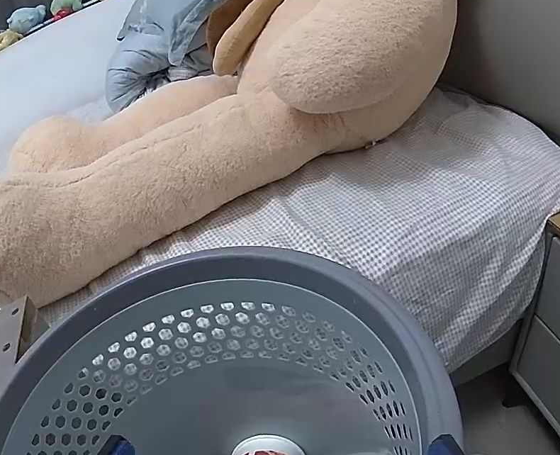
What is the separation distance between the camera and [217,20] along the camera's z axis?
0.715m

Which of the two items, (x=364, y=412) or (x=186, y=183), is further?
(x=186, y=183)

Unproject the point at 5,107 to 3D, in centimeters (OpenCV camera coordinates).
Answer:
(-110.9, -57.2, 150.9)

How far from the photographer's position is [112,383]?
281 mm

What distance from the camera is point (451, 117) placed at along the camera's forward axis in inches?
27.33

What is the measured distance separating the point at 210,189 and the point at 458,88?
0.574 m

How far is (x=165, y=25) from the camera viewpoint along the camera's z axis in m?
0.942

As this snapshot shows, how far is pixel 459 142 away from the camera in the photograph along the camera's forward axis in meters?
0.626

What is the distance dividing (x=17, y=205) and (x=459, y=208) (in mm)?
519

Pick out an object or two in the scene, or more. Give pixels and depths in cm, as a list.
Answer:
- basket (208,295): 28.0 cm

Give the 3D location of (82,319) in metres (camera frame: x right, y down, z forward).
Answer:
(-0.130, 0.055, 0.261)

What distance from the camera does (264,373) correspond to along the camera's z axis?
0.309 meters

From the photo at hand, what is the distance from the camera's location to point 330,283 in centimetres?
22.8

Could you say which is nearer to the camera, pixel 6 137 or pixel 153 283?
pixel 153 283

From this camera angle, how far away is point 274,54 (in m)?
0.485

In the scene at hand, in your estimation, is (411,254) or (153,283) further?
(411,254)

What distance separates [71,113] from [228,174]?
1.291 metres

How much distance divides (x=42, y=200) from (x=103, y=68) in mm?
1359
